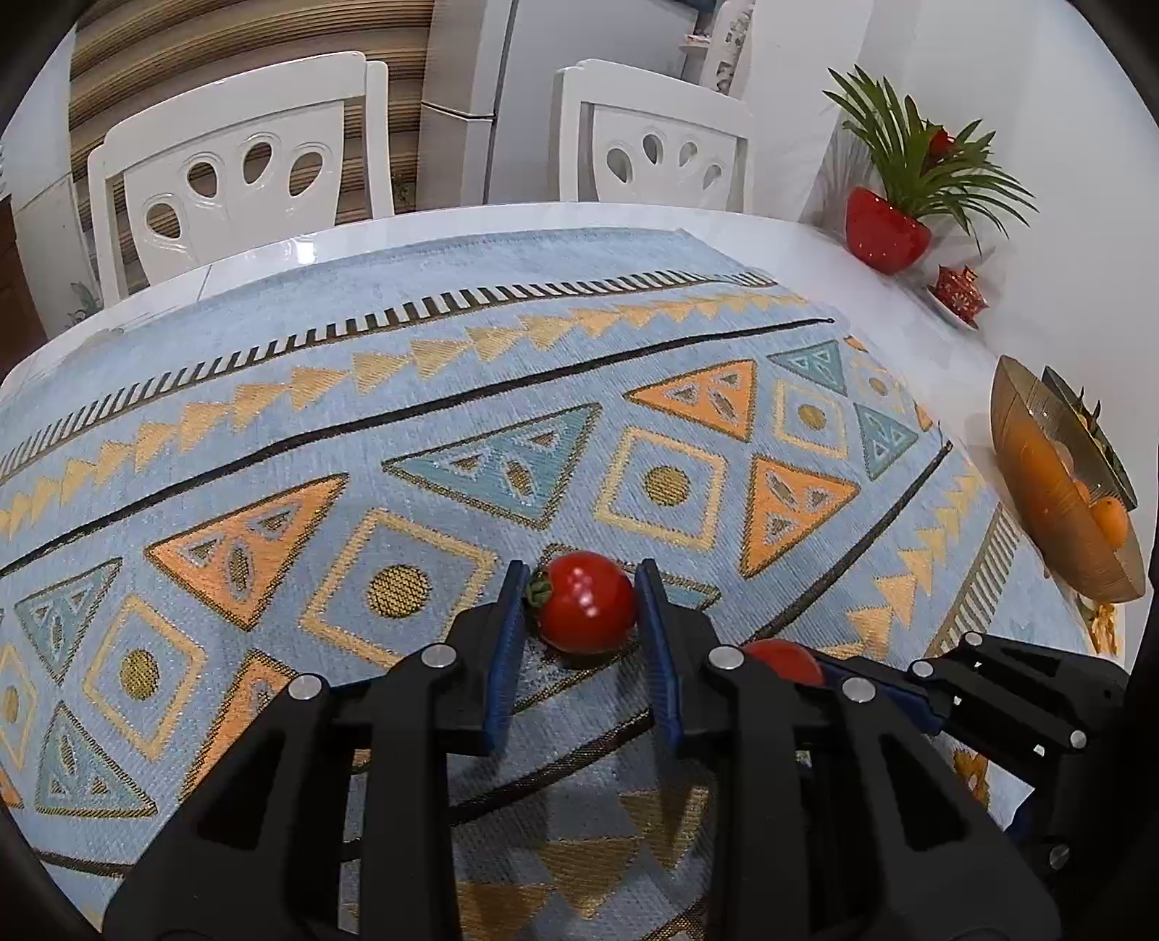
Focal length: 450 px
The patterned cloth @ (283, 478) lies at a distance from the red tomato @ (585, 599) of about 0.109 m.
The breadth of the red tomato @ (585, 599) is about 0.025 m.
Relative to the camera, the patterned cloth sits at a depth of 0.130 m.
